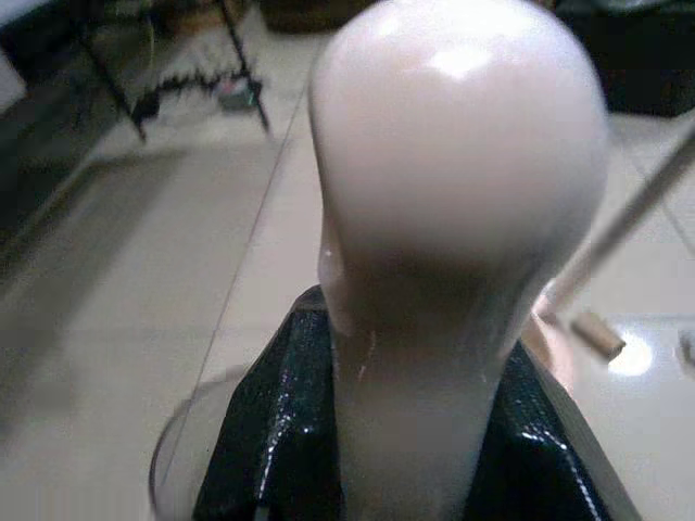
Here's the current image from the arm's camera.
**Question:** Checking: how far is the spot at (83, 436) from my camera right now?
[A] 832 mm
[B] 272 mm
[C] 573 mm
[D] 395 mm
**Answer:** A

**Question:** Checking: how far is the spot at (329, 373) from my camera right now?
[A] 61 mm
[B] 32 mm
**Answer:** A

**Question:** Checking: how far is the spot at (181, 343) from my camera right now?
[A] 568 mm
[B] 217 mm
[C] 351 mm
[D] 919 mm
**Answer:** D

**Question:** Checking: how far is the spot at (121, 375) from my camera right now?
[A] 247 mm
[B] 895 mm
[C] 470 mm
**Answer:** B

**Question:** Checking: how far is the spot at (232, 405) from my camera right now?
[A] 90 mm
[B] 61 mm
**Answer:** B

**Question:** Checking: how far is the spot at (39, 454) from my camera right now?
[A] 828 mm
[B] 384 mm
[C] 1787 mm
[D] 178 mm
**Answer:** A

